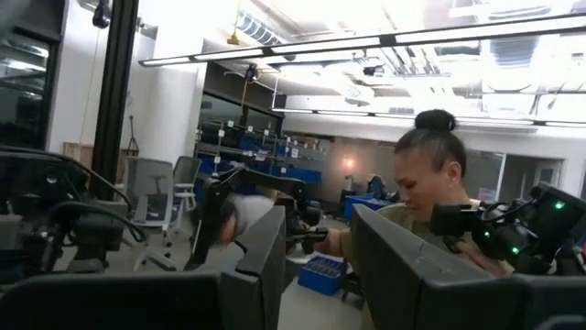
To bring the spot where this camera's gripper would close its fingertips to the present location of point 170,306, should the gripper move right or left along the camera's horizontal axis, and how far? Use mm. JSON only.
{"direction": "left", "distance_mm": 25}

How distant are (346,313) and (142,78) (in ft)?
13.744

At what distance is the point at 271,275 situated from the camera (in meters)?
0.069

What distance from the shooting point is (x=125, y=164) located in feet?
9.281

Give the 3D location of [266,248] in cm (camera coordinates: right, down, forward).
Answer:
(-0.7, 1.9, 7.1)

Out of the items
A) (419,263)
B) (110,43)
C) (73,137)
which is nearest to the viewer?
(419,263)

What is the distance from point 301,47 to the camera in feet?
8.845

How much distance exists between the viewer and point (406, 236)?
3.08 inches

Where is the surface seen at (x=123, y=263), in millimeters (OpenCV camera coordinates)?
(-1681, 934, 2878)

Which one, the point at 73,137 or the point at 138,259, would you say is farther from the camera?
the point at 73,137

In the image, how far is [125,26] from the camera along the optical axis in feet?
1.865

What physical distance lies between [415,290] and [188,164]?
143.04 inches

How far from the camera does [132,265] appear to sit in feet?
9.399

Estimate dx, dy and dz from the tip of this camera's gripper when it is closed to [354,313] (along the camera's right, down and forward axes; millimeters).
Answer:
(547, 1330, 2638)

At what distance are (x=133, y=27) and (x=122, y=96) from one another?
0.137 m

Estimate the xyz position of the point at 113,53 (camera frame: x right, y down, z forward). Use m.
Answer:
(-0.348, -0.218, 0.562)

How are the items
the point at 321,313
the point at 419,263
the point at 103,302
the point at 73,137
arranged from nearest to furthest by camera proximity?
the point at 103,302 → the point at 419,263 → the point at 321,313 → the point at 73,137

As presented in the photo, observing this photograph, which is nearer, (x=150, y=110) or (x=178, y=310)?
(x=178, y=310)

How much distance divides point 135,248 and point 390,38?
3107 mm

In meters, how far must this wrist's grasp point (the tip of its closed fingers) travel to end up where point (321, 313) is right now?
2.850

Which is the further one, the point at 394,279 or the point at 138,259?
the point at 138,259

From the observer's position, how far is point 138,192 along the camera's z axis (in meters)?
2.821

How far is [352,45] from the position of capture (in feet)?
8.038

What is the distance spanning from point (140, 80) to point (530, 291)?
201.14 inches

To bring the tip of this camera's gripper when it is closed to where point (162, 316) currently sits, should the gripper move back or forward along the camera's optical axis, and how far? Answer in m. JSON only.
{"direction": "back", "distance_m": 0.074}

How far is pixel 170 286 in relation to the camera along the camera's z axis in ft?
0.115
